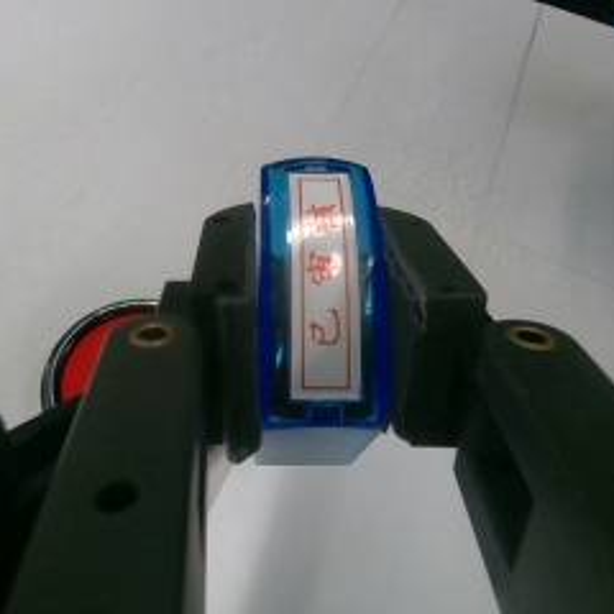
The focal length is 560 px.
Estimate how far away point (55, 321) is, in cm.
22.1
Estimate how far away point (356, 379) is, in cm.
9.4
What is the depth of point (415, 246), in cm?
9.8
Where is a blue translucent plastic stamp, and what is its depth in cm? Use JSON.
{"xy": [323, 336], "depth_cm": 9.3}
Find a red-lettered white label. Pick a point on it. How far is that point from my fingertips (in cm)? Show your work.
Where the fingertips would meet: pixel (298, 283), depth ≈ 10.8 cm
Red-lettered white label: pixel (323, 295), depth ≈ 9.4 cm
Ahead = object depth - fingertip depth = 9.4 - 10.8 = -1.4 cm
Right of the fingertips ≈ 0.4 cm
Down from the fingertips ≈ 0.3 cm
Total distance = √(ahead² + right² + down²) = √((-1.4)² + 0.4² + 0.3²) = 1.5 cm
